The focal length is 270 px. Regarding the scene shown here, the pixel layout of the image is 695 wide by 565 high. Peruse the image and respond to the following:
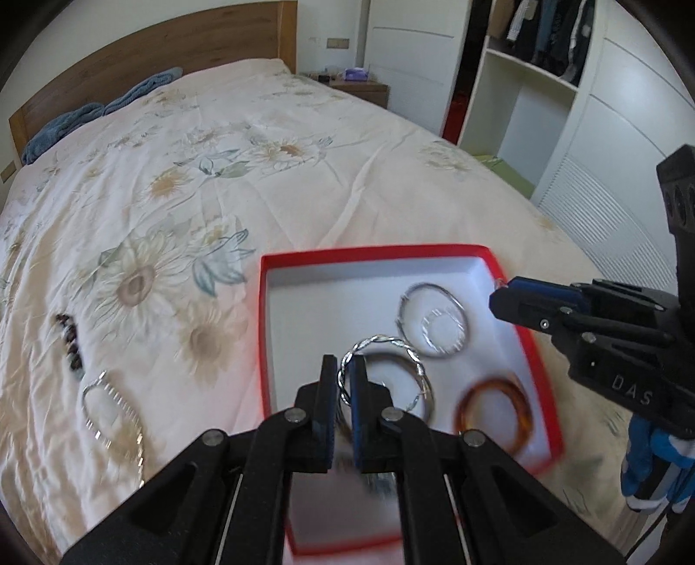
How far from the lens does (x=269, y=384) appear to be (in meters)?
0.162

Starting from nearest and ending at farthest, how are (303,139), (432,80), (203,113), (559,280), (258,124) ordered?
(559,280), (303,139), (258,124), (203,113), (432,80)

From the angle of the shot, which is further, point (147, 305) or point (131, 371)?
point (147, 305)

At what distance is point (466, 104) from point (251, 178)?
1368 mm

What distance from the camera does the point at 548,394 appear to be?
0.507 ft

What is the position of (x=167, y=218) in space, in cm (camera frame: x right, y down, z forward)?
(-21.6, -9.1, 26.6)

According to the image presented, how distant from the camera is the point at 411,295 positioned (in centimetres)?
23.0

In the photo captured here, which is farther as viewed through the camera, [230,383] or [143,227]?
[143,227]

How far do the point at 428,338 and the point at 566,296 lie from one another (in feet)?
0.386

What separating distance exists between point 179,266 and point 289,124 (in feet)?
1.299

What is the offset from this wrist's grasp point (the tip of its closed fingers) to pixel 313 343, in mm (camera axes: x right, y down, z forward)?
(-23, 3, 67)

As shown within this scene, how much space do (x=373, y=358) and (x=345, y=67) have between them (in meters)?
2.012

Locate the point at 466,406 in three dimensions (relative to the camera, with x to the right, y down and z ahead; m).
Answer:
(0.095, 0.088, 0.177)

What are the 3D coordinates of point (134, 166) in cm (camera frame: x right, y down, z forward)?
(-41.7, -25.0, 36.2)

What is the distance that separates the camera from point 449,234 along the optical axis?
26.9 cm

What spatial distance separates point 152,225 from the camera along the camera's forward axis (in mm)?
258

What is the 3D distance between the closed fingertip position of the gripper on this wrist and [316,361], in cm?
6.4

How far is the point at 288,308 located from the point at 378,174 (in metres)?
0.218

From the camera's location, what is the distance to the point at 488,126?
3.847 ft

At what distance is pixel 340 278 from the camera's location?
0.747 feet

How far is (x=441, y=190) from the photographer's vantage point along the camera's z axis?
31.1 cm

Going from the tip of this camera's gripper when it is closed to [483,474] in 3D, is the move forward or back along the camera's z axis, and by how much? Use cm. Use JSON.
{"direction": "back", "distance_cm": 8.1}

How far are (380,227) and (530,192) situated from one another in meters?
1.526

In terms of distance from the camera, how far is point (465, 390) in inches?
7.32

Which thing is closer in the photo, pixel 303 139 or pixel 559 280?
pixel 559 280

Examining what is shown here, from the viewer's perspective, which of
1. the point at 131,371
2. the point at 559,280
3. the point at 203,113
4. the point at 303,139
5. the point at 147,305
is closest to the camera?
the point at 131,371

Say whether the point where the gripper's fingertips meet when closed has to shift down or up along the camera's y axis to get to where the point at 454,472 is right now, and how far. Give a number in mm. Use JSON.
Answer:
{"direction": "down", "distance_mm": 19}
